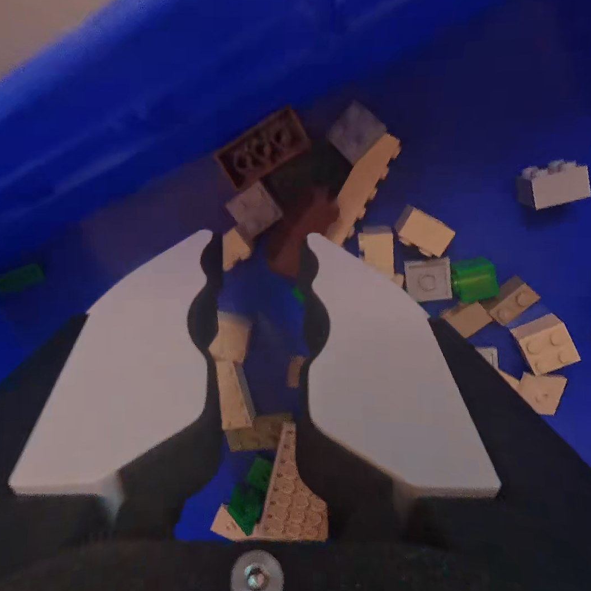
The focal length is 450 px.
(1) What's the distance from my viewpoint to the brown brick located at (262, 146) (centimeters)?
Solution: Approx. 15.9 centimeters
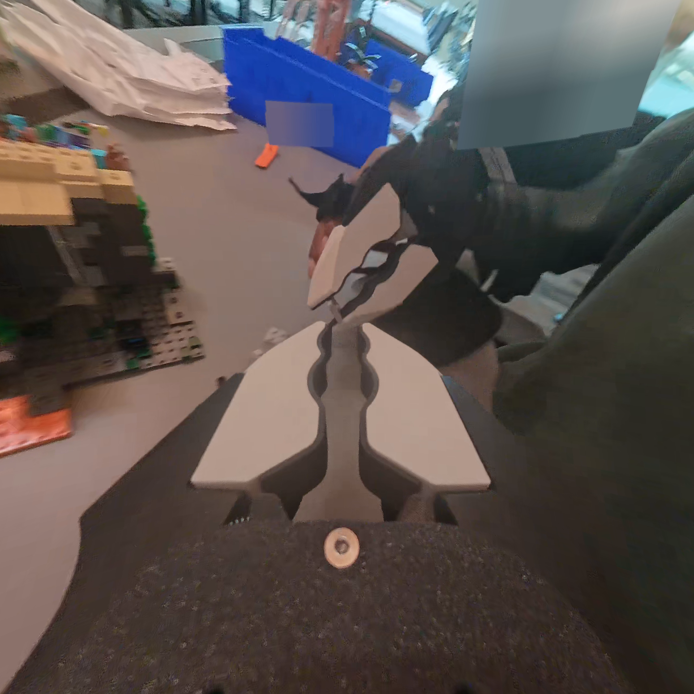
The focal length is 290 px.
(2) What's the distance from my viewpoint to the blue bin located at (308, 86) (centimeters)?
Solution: Approx. 46.4 centimeters
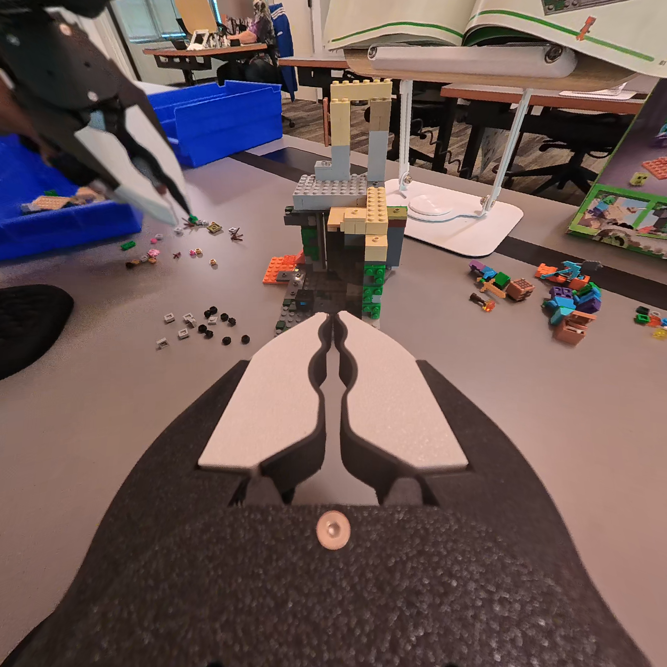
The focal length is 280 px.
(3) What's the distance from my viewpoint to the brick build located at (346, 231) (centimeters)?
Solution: Approx. 21.3 centimeters
